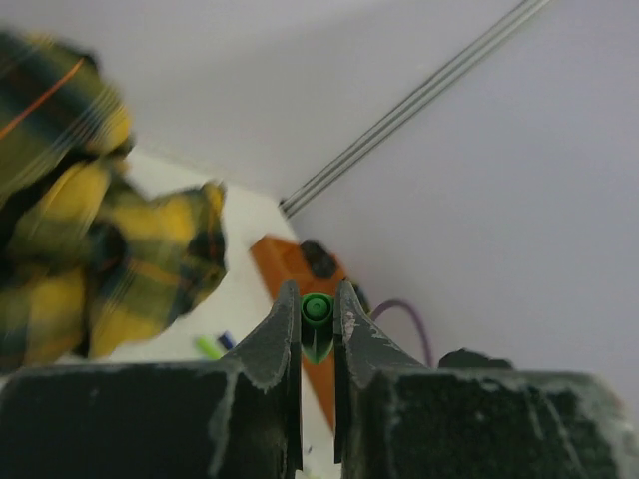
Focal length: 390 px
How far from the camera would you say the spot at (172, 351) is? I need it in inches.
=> About 17.1 in from the camera.
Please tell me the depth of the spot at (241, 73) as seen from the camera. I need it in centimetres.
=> It's 59.6 cm away.
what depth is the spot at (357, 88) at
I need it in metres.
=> 0.764 m from the camera.
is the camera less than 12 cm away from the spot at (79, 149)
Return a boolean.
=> False
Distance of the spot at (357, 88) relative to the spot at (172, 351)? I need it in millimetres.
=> 586 mm or so.
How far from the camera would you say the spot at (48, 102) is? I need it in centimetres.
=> The camera is 25.5 cm from the spot at (48, 102).
